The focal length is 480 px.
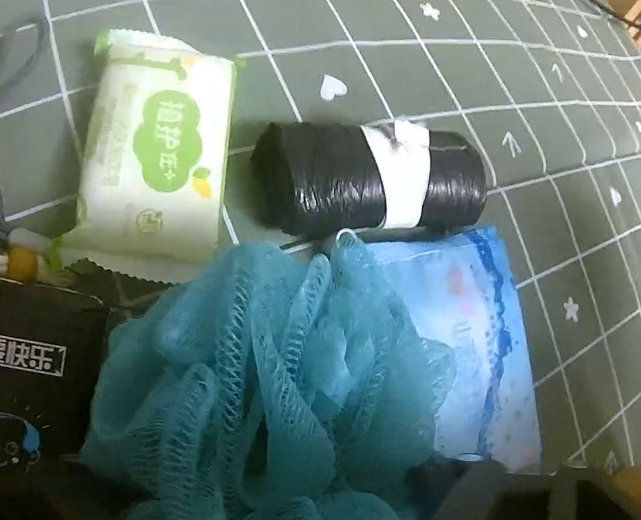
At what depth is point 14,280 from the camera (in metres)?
0.130

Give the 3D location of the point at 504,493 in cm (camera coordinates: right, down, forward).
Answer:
(3.7, 4.3, 8.0)

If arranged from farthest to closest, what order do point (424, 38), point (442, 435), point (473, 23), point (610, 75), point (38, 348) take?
point (610, 75), point (473, 23), point (424, 38), point (442, 435), point (38, 348)

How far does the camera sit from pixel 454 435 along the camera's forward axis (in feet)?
0.580

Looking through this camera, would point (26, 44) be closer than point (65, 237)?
No

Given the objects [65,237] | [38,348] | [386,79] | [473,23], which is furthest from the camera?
[473,23]

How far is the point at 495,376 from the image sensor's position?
187mm

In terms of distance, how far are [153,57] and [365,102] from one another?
10.3cm

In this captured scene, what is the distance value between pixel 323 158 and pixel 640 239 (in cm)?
26.1

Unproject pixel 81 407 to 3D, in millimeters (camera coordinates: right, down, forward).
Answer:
(-71, 43, 126)

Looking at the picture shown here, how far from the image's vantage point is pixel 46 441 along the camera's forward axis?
0.118 m

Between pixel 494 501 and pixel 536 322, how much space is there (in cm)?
17.6

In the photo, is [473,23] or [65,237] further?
[473,23]

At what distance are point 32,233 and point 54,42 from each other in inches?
3.83

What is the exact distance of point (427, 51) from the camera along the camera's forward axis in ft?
0.844

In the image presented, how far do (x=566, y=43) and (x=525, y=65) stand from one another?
3.39 inches

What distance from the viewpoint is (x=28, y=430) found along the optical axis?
0.116 m

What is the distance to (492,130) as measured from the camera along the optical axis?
25.7 centimetres

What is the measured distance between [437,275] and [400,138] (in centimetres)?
5.6

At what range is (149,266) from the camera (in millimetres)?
155

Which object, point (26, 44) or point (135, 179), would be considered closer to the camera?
point (135, 179)

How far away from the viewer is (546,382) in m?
0.226

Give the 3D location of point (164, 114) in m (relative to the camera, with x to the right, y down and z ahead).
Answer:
(-0.056, -0.055, 0.167)
